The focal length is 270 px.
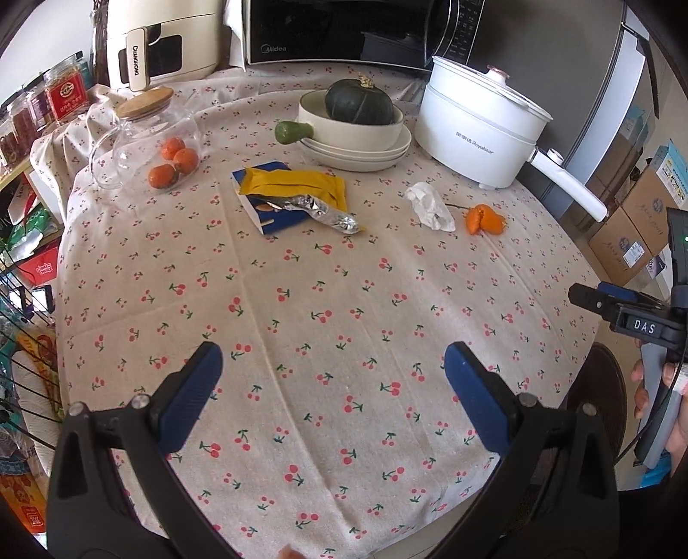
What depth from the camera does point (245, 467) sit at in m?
0.149

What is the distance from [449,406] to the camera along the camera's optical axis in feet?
0.630

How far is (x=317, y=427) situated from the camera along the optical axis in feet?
0.577

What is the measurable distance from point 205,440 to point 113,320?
0.148m

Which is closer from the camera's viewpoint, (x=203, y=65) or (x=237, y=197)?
(x=237, y=197)

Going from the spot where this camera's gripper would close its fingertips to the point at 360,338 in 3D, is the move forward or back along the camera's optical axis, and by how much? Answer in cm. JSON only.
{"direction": "forward", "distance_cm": 9.1}

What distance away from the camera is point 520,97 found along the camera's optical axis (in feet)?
1.000

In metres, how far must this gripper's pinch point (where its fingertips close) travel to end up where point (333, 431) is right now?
0.099

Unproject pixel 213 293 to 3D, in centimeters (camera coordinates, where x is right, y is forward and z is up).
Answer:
(-11.1, 22.8, -2.1)

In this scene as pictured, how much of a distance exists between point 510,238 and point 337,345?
29.8 centimetres

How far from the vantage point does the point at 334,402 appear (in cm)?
18.9

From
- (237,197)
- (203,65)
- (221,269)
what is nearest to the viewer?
(221,269)

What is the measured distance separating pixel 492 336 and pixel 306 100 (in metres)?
0.384

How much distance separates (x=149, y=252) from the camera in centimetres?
24.1

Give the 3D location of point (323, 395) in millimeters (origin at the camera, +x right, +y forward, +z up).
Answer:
(-7, 191, -98)

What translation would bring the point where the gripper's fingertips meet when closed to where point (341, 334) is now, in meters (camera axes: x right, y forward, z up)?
(0.008, 0.092, -0.020)

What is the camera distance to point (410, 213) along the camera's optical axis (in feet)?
1.032

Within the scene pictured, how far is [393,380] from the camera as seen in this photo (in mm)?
203

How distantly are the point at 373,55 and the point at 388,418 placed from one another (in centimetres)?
53.6

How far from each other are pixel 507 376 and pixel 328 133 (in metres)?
0.338

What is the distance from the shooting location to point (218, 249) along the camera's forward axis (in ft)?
0.837

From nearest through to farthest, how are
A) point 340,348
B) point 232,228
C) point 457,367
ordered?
point 457,367 → point 340,348 → point 232,228

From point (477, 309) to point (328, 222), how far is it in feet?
0.597

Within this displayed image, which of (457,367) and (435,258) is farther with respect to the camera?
(435,258)

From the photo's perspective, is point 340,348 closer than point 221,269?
Yes

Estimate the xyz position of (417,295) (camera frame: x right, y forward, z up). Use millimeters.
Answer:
(85, 253, -25)

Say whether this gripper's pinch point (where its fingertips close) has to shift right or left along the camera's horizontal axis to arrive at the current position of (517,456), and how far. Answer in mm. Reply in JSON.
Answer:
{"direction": "right", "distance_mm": 47}
